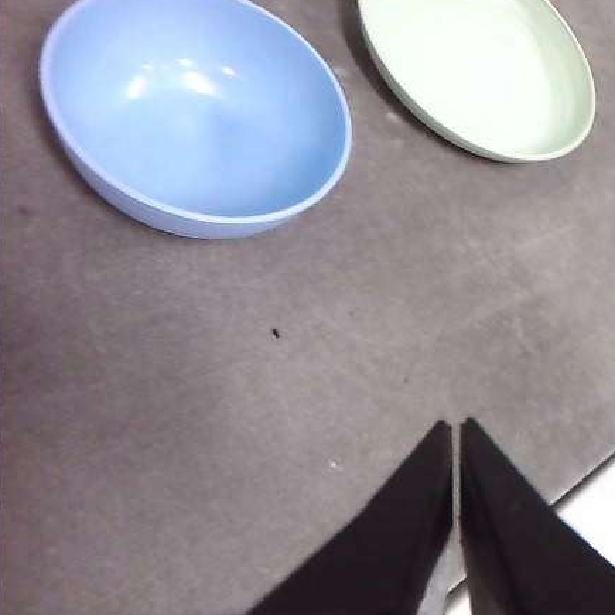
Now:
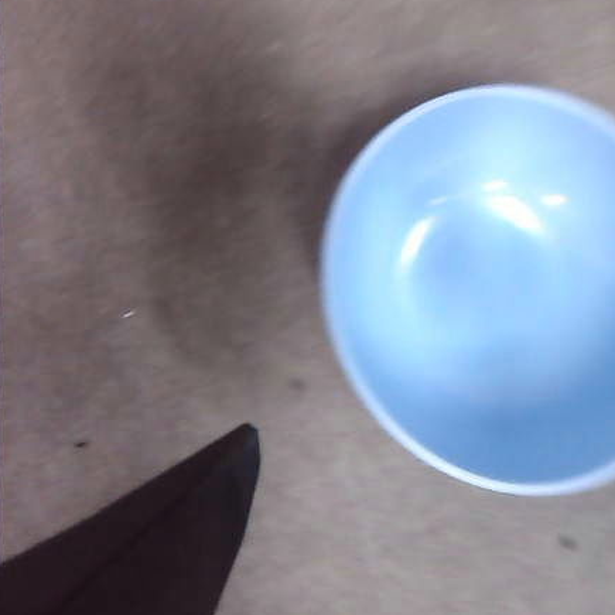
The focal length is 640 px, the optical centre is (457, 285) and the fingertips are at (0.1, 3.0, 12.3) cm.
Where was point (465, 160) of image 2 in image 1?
[157, 39]
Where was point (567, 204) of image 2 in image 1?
[246, 79]
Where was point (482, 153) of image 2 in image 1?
[170, 34]
